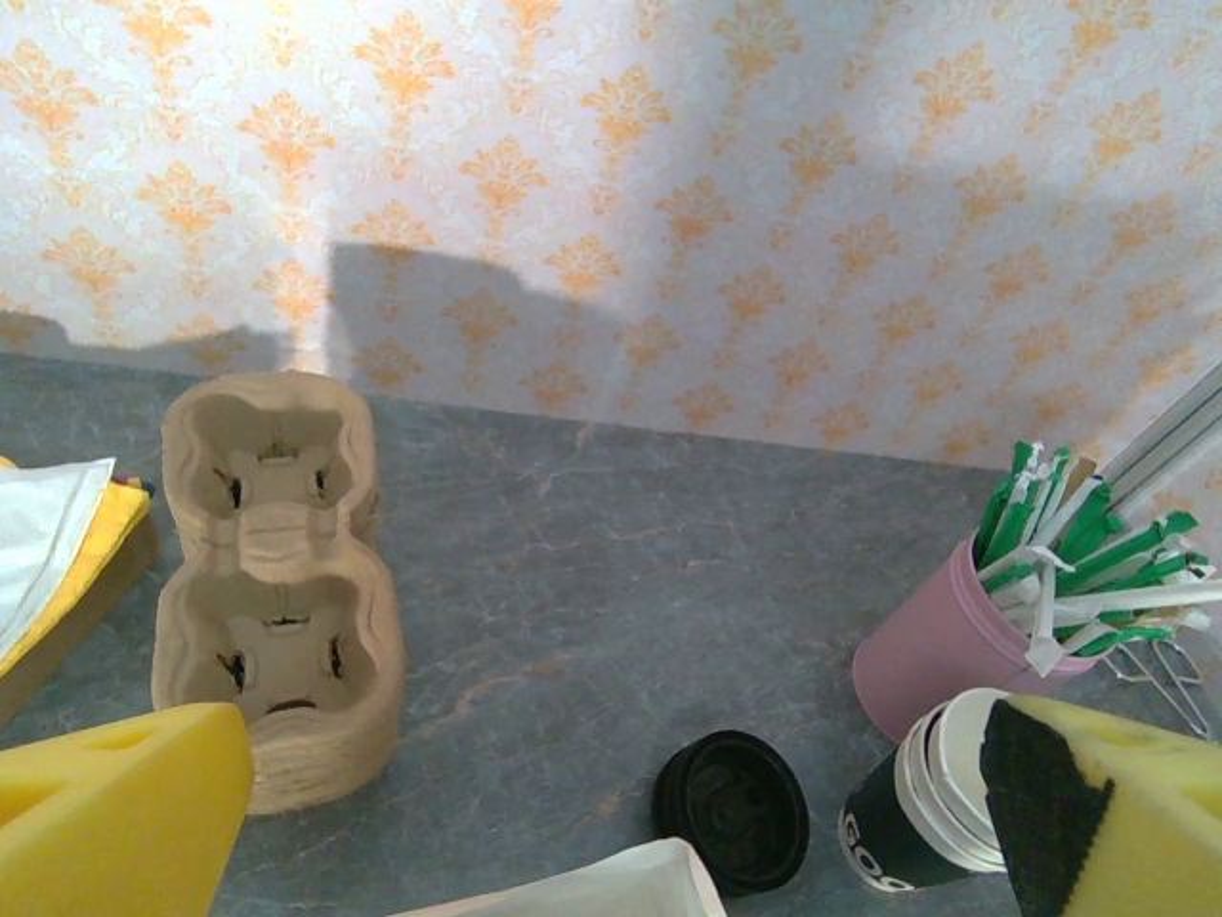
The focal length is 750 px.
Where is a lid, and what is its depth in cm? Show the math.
Location: (732, 809)
Endpoints: (675, 756), (799, 866)
Span in pixels = √((799 - 675)² + (866 - 756)²) = 166 px
Actual span ≈ 9.3 cm
Depth = focal length × actual span / span in pixels = 750 × 9.3 / 166 = 42.0 cm
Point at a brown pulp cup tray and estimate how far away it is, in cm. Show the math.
Location: (277, 574)
Endpoints: (278, 373), (278, 812)
Span in pixels = 812 - 373 = 439 px
Actual span ≈ 23.6 cm
Depth = focal length × actual span / span in pixels = 750 × 23.6 / 439 = 40.3 cm
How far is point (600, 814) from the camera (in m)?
0.468
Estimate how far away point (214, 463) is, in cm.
41.0
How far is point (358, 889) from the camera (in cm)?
41.1
